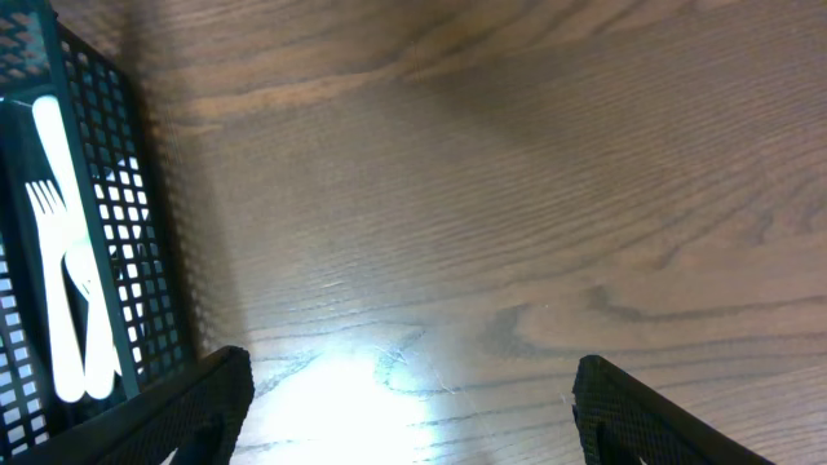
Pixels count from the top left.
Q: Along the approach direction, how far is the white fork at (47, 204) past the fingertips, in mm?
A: 203
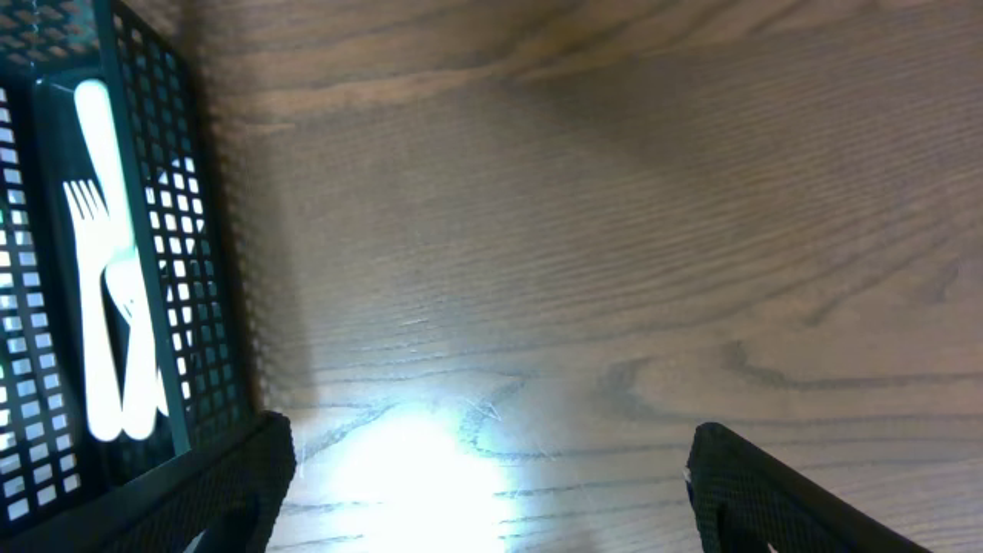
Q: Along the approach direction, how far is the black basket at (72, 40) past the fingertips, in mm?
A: 245
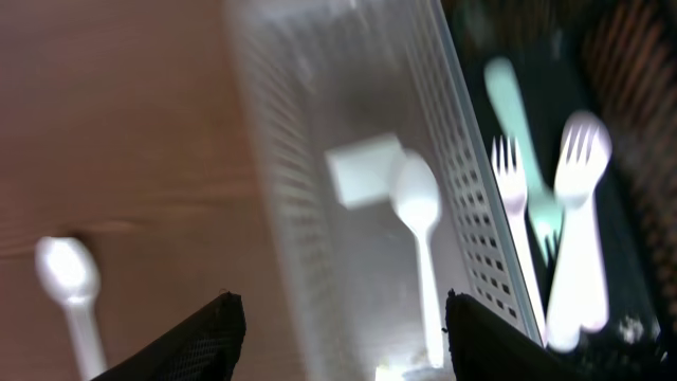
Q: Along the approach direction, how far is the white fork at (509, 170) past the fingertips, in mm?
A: 176
